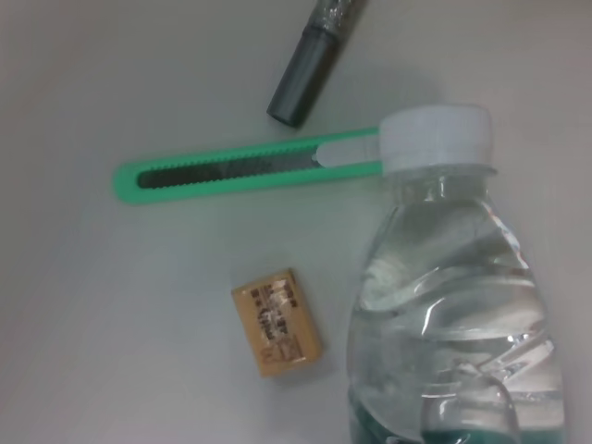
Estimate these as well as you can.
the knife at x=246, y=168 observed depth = 19.9 centimetres
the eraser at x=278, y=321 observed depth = 18.8 centimetres
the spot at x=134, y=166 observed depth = 20.7 centimetres
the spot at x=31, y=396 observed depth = 20.9 centimetres
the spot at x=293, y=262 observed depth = 19.9 centimetres
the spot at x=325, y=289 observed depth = 19.7 centimetres
